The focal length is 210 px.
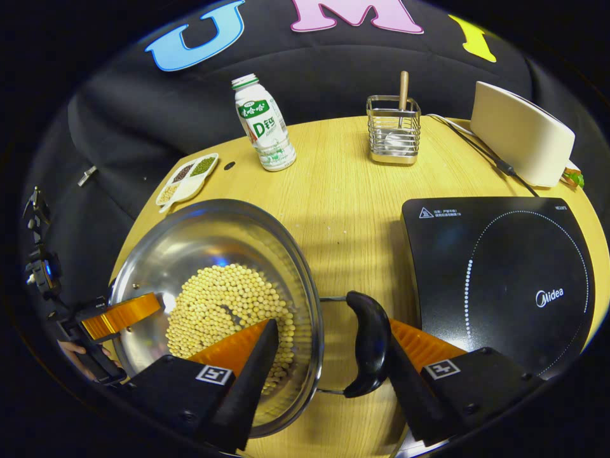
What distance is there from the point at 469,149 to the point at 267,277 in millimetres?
440

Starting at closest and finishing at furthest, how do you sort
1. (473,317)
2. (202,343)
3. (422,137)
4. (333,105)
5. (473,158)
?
1. (473,317)
2. (202,343)
3. (473,158)
4. (422,137)
5. (333,105)

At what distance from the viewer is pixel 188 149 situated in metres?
0.606

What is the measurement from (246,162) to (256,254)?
0.304 metres

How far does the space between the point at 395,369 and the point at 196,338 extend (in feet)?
0.695

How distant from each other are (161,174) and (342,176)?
0.781 meters

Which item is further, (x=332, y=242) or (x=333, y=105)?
(x=333, y=105)

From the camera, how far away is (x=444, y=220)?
155 mm

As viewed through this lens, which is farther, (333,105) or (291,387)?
(333,105)

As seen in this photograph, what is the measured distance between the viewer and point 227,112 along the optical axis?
0.519 m

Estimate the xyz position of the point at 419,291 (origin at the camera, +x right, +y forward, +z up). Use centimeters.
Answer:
(8.5, 12.8, -5.3)

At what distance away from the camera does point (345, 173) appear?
1.015 feet

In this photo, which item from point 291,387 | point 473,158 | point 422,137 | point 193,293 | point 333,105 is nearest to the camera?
point 291,387

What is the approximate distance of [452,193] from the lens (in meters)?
0.230

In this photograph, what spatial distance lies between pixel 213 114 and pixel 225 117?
4.8 centimetres

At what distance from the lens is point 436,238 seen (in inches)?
5.81

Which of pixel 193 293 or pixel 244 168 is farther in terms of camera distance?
pixel 244 168

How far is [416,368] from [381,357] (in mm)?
28

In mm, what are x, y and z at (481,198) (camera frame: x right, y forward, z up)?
(184, 152, 39)

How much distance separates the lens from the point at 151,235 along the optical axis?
0.206 m

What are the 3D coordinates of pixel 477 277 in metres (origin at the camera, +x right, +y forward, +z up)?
(0.137, 0.114, -0.043)

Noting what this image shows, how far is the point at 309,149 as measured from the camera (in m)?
0.384

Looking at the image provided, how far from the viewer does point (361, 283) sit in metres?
0.197
